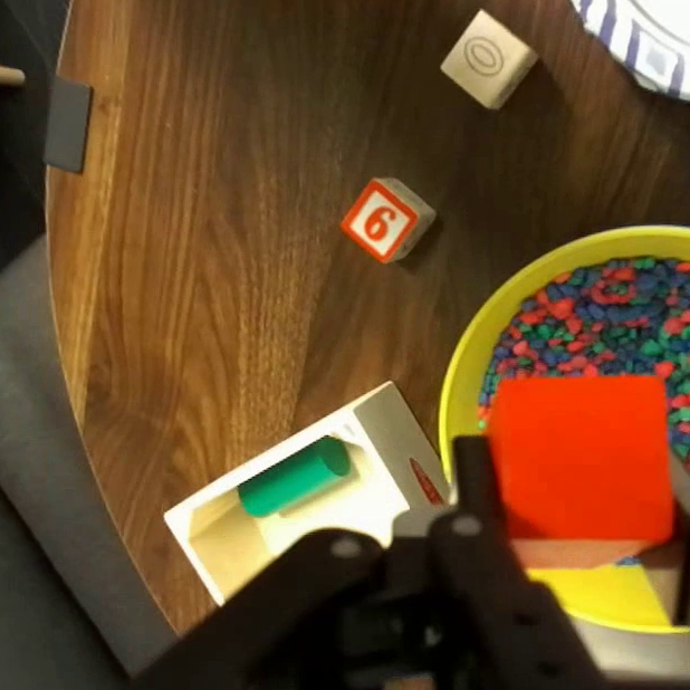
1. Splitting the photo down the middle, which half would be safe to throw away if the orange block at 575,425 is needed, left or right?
Left.
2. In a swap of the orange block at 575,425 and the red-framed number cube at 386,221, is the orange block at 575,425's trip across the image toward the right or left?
Left.
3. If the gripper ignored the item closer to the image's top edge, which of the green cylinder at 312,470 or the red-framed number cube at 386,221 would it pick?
The green cylinder.
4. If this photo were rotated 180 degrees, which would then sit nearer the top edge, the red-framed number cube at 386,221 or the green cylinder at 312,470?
The green cylinder.
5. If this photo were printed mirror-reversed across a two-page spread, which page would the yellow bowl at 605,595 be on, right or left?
Left.
